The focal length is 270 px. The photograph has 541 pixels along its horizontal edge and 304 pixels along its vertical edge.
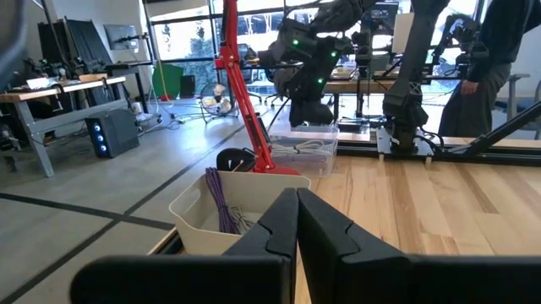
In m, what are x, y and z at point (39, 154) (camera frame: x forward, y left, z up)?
(2.715, 2.338, 0.006)

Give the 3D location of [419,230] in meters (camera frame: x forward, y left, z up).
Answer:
(0.437, -0.237, -0.121)

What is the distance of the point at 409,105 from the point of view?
2.113 feet

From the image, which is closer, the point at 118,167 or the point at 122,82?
the point at 118,167

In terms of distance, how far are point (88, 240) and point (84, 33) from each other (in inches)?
109.70

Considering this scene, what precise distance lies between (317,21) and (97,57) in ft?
12.862

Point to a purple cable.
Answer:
(221, 198)

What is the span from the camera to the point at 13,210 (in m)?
2.214

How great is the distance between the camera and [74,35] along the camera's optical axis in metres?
3.210

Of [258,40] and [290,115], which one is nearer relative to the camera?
[290,115]

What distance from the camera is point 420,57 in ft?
2.037

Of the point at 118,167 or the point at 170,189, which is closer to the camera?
the point at 170,189

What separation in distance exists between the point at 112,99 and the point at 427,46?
384.5cm

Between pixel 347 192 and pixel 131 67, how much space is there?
4.007 m

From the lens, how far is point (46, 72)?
289.0 cm

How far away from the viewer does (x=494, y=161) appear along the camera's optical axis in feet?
2.036

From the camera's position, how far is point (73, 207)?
219.3cm

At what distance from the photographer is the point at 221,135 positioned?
3.632 metres
